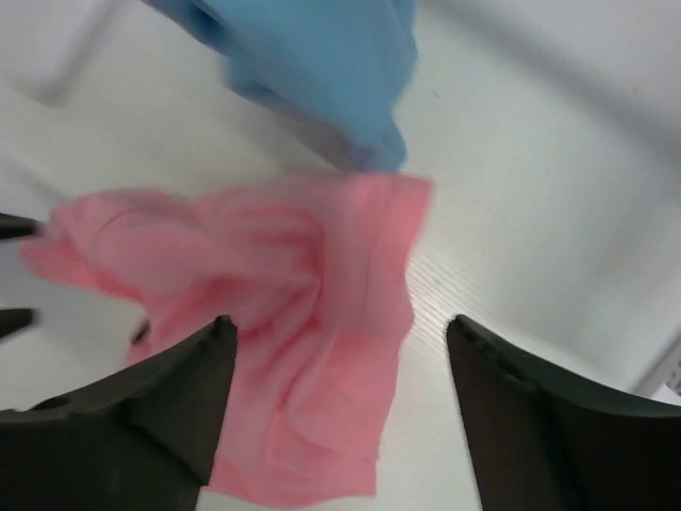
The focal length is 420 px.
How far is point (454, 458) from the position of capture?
34.5 cm

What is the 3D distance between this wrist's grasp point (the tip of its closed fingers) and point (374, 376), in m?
0.198

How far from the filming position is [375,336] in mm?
327

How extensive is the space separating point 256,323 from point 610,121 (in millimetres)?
331

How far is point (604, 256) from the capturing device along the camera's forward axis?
13.58 inches

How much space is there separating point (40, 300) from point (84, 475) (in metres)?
0.362

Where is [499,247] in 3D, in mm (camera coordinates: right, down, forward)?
(127, -9, 346)

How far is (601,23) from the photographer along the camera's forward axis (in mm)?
346

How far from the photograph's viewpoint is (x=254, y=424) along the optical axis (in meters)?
0.298

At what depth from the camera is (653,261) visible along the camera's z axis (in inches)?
13.56

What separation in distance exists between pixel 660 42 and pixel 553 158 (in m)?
0.131

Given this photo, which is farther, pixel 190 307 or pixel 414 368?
pixel 414 368

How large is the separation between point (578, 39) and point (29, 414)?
42.6 centimetres

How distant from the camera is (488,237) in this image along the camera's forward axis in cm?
34.6

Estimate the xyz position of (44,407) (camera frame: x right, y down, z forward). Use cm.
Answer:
(-5.4, 2.7, 7.4)

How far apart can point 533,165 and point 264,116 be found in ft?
0.747

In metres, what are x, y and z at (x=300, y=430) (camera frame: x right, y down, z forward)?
(-0.034, 0.128, 0.310)

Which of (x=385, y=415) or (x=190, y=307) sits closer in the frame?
(x=190, y=307)

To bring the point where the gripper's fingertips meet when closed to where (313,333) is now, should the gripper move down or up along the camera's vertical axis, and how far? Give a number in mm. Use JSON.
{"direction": "down", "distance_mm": 34}

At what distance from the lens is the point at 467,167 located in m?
0.346

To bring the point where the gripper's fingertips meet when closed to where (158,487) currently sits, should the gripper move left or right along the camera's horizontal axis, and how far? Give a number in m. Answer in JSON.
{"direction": "left", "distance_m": 0.036}

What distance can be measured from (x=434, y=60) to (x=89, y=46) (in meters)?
0.282

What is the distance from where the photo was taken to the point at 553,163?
34.6 cm

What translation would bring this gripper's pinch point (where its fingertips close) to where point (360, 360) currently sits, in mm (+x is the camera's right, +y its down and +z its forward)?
(13, 57, 179)
